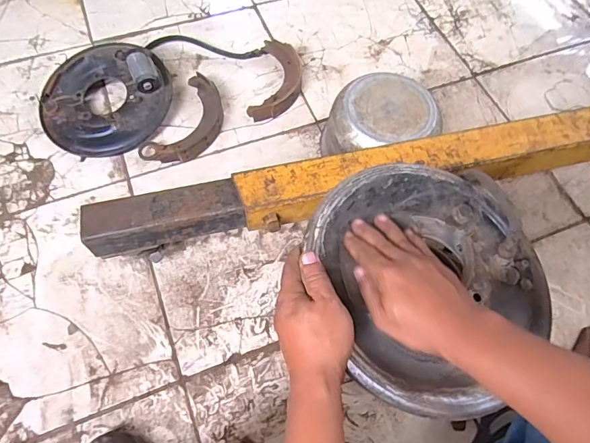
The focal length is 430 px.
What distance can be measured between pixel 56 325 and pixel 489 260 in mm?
663

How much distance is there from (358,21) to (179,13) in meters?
0.44

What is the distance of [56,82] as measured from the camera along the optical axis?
0.89m

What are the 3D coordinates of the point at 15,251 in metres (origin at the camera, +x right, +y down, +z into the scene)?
(-0.498, 0.054, 0.771)

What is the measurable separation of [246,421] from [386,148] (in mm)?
474

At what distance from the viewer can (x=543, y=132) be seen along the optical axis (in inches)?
28.03

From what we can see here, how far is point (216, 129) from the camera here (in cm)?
87.0

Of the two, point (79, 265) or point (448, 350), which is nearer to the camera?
point (448, 350)

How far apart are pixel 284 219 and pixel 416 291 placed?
1.085 ft

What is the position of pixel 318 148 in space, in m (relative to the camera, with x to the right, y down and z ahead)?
(0.049, -0.149, 0.885)

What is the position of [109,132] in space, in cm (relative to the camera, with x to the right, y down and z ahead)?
(-36.0, -17.2, 83.8)

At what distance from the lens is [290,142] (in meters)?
0.89

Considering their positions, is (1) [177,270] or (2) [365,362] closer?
(2) [365,362]

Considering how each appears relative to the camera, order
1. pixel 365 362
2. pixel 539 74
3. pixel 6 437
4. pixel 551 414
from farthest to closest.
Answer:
pixel 539 74, pixel 6 437, pixel 365 362, pixel 551 414

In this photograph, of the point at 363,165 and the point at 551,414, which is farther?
the point at 363,165

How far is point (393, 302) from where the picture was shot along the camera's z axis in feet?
1.26

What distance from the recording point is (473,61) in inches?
39.67

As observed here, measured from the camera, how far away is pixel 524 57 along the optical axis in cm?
101.7

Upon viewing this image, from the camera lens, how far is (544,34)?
1.05 m

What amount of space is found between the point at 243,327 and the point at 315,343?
38.0 cm

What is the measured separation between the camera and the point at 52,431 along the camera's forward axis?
643 millimetres

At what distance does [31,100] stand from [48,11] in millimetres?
276

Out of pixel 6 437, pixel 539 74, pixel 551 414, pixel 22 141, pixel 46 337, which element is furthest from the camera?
pixel 539 74
